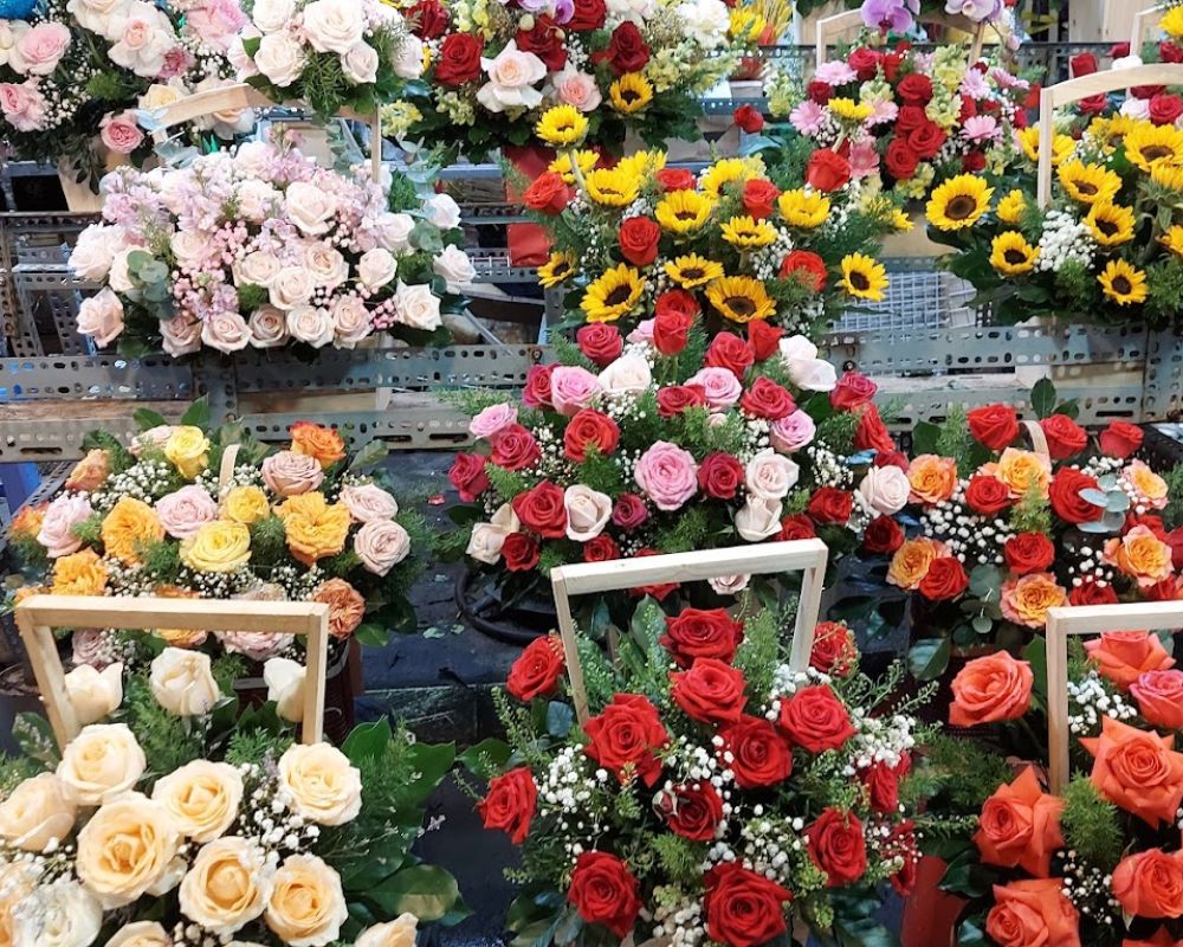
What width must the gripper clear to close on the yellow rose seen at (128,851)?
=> 0.074 m
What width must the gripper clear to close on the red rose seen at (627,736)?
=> 0.059 m
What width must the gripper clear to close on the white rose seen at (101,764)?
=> 0.064 m
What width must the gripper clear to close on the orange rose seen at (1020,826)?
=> 0.065 m
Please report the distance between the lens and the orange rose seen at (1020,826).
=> 1.192 m
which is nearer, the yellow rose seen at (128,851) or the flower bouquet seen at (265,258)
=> the yellow rose
